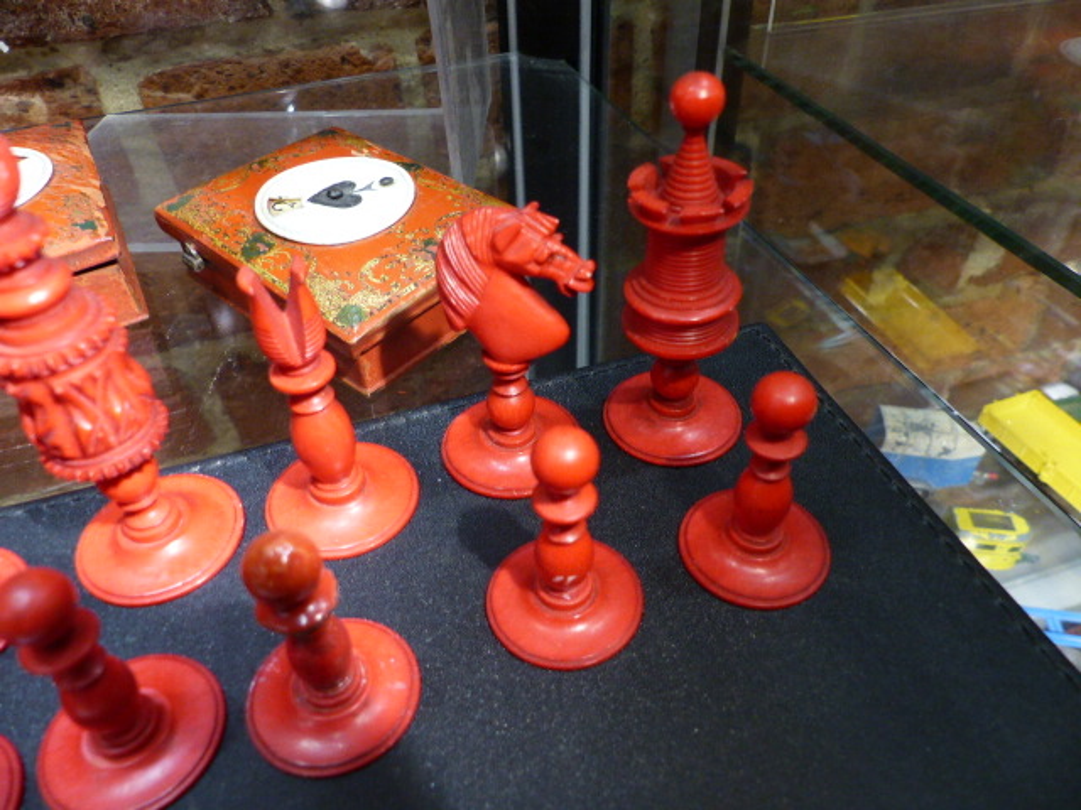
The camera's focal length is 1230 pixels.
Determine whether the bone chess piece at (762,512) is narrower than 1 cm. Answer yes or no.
no
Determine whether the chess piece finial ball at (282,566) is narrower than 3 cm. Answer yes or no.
yes
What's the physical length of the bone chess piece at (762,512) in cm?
5.0
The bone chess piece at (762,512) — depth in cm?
24.8
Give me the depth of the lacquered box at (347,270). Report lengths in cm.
30.6
